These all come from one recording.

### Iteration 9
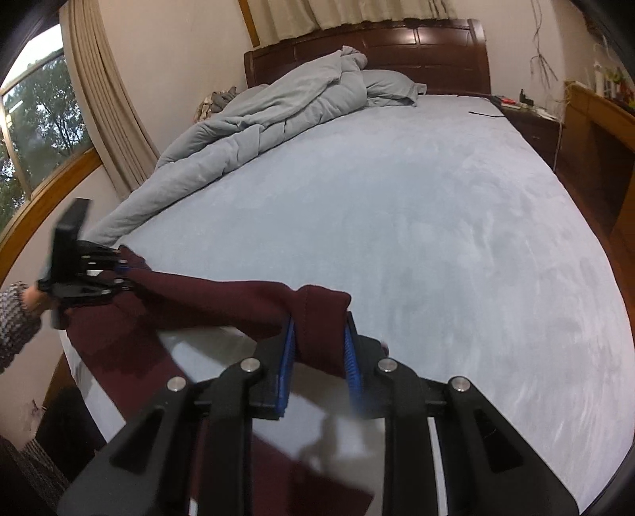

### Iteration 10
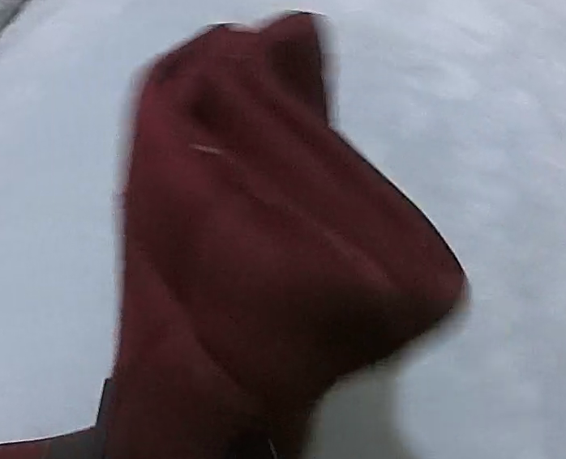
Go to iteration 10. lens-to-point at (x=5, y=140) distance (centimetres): 63.1
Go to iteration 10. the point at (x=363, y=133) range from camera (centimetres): 33.3
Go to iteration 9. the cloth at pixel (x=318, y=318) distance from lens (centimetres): 11.7
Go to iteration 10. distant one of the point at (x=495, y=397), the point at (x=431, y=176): point at (x=431, y=176)
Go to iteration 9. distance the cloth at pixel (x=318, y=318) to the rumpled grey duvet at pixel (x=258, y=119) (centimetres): 104.2
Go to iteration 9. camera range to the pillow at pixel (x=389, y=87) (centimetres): 97.5
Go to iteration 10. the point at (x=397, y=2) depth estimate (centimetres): 40.6
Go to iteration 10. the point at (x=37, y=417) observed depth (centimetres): 29.7
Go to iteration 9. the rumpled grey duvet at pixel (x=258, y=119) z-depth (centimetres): 90.0
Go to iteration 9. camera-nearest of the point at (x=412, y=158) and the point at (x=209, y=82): point at (x=412, y=158)
